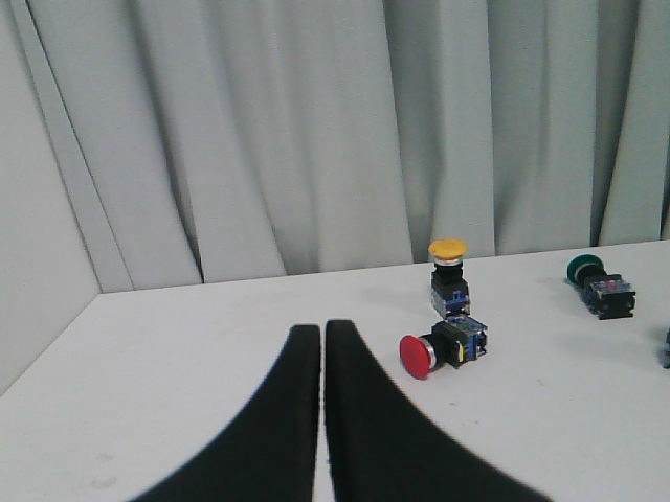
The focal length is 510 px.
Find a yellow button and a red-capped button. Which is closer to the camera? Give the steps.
Yellow button: pixel (447, 250), depth ≈ 52.0 cm
Red-capped button: pixel (415, 355), depth ≈ 44.6 cm
Depths: 44.6 < 52.0
Closer to the camera: red-capped button
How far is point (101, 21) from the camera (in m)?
0.576
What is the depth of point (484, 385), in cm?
43.7
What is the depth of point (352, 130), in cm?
60.4
